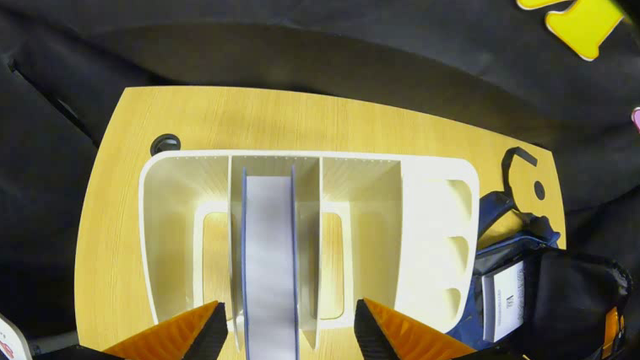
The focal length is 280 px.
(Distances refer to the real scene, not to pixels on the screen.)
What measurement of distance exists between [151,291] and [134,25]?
403 mm

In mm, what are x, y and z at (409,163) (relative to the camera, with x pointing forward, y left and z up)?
(239, -83, 18)

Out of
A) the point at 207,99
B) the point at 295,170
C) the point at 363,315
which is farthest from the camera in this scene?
the point at 207,99

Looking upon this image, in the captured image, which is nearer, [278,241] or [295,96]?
[278,241]

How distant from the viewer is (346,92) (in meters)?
0.453

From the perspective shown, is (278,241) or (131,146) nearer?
(278,241)

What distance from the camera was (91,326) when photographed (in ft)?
0.764

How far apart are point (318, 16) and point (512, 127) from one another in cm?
49.2

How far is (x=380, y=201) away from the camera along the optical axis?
0.944 ft

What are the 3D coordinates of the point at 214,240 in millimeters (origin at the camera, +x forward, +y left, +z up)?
(335, 142, -93)

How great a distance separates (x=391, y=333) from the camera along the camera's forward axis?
100 millimetres

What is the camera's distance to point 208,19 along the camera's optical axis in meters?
0.283

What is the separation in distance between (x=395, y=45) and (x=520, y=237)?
1.331 feet

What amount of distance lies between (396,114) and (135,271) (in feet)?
1.738

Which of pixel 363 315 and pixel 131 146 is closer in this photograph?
pixel 363 315

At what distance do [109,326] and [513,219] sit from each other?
755mm

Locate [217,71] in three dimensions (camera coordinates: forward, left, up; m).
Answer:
(0.398, 0.168, 0.214)

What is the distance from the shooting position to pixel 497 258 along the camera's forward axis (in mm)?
348

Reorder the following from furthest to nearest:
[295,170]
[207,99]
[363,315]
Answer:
[207,99], [295,170], [363,315]

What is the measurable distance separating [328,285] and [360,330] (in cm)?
24.3

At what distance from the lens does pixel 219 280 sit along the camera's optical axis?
0.317 m

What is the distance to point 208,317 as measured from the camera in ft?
0.365

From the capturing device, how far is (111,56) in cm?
31.1
